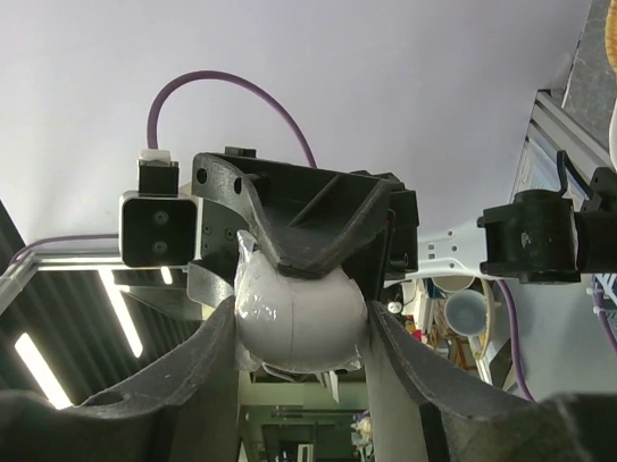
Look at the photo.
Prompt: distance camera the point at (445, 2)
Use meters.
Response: 0.60 meters

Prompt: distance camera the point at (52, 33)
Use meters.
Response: 0.64 meters

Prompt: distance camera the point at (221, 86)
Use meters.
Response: 0.68 meters

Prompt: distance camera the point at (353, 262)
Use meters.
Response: 0.21 meters

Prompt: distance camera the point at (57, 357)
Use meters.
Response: 2.90 meters

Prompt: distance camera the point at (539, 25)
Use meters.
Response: 0.61 meters

